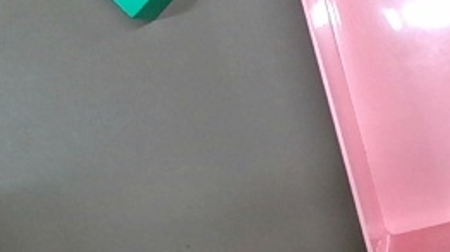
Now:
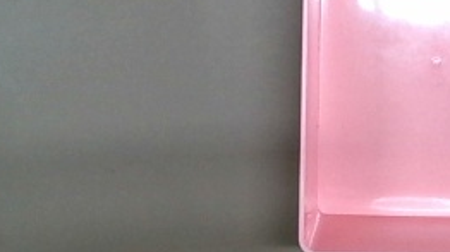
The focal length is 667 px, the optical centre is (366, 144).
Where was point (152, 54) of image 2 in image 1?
[193, 128]
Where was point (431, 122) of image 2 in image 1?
out of view
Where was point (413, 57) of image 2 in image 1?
[437, 60]
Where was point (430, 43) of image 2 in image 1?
out of view
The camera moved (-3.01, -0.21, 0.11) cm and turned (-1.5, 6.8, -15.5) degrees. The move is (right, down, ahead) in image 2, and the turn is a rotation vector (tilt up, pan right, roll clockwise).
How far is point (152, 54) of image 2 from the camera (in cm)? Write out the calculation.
Match in image 1: (193, 128)
Lens distortion: small
Without the rotation = (193, 128) rotated by (1.5, -6.8, 15.5) degrees = (120, 51)
Disparity in x = 120 - 152 = -32 px
Pixels from centre = 120 - 366 = -246 px
Depth = (focal length * move right - pixels from centre * move ahead) / disparity = (667 * (-3.01) - (-246) * 0.11) / (-32) = (-2007.67 - (-27.06)) / (-32) = -1980.61 / (-32) = 61.9 cm
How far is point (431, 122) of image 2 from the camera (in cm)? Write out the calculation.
Match in image 1: out of view, so can't triangulate
Depth by eye ~ 64.0 cm
